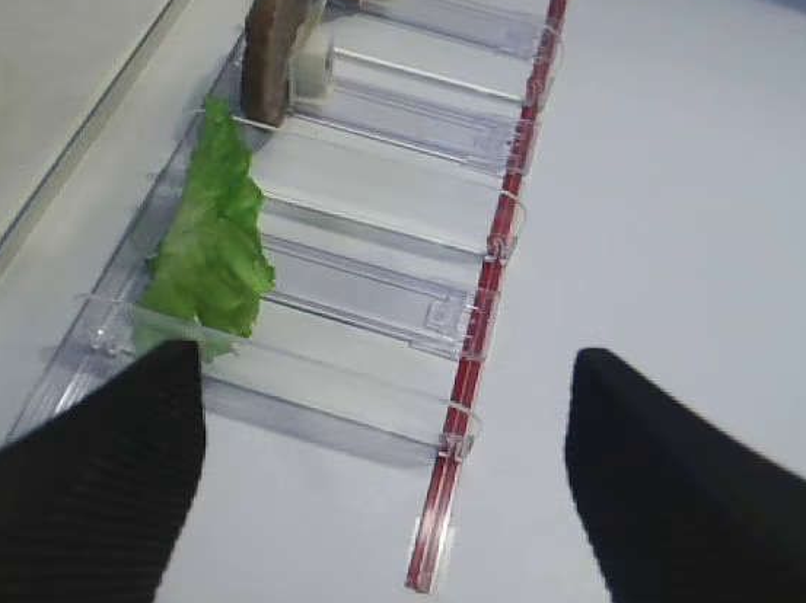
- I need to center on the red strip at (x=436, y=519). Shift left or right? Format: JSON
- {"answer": "right"}
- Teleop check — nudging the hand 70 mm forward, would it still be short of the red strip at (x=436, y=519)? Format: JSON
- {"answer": true}
